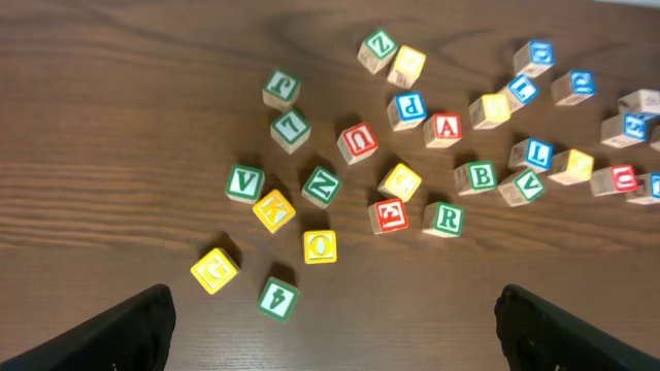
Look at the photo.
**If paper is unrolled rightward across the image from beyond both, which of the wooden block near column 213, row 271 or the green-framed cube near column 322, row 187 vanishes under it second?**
the green-framed cube

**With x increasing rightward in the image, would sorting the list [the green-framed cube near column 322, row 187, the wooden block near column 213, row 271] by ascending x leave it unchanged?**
no

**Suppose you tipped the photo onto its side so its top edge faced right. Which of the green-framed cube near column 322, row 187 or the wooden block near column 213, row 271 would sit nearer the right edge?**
the green-framed cube

